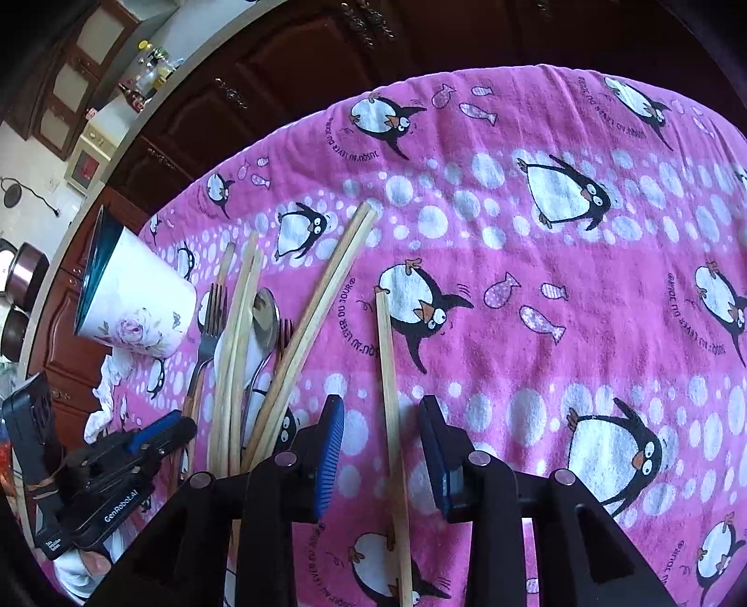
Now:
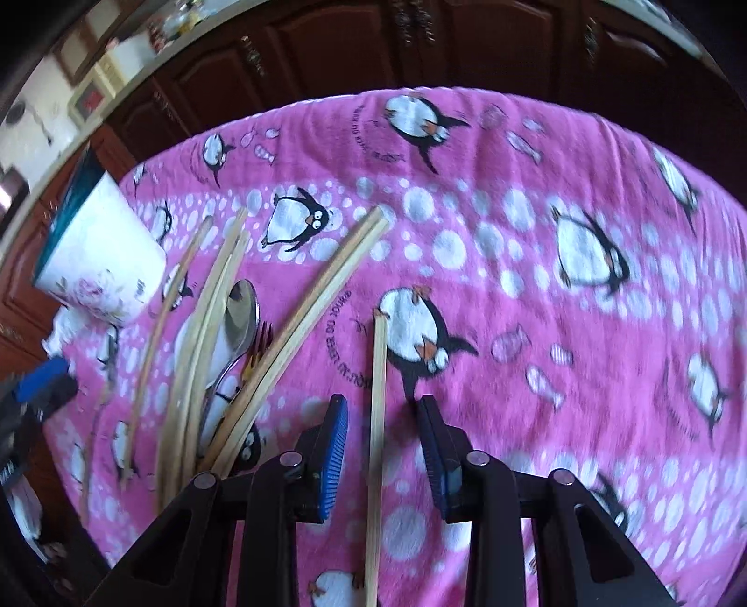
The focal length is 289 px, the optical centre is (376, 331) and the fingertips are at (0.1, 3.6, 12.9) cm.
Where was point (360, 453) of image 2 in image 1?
[379, 414]
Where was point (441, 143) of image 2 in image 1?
[405, 132]
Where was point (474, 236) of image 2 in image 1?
[452, 204]
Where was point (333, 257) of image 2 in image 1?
[333, 253]
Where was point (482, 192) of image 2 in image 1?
[451, 164]
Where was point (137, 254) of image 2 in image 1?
[168, 291]
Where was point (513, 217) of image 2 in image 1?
[483, 178]
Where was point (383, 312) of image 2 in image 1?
[382, 288]
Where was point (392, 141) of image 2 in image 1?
[364, 142]
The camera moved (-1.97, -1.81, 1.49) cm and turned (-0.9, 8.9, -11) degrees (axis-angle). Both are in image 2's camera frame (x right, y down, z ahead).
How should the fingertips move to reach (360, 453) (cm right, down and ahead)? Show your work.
Same point in image 1: (379, 414)
Lens distortion: too large to triangulate
Depth: about 11.9 cm
Right of the camera: about -0.7 cm
Down from the camera: about 5.3 cm
Offset = (right, down, depth) - fingertips = (-0.7, 5.3, 11.9) - (0.1, 3.6, 12.9) = (-0.8, 1.7, -1.0) cm
Between the fingers? maybe
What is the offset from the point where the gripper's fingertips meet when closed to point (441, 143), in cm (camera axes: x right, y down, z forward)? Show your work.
Same point in image 1: (405, 132)
Lens distortion: noticeable, but triangulation still works here
Corrected for the turn = (405, 132) rotated by (0.9, -8.9, 11) degrees = (398, 133)
Shift in x = 398 - 441 = -43 px
Pixels from centre = 398 - 376 = 22 px
Depth = (focal length * move right - pixels from centre * move ahead) / shift = (289 * (-1.97) - 22 * 1.49) / (-43) = (-569.33 - 32.78) / (-43) = -602.11 / (-43) = 14.0 cm
Right of the camera: about 3.8 cm
Down from the camera: about -11.1 cm
Offset = (right, down, depth) - fingertips = (3.8, -11.1, 14.0) - (0.1, 3.6, 12.9) = (3.7, -14.7, 1.1) cm
Between the fingers? no
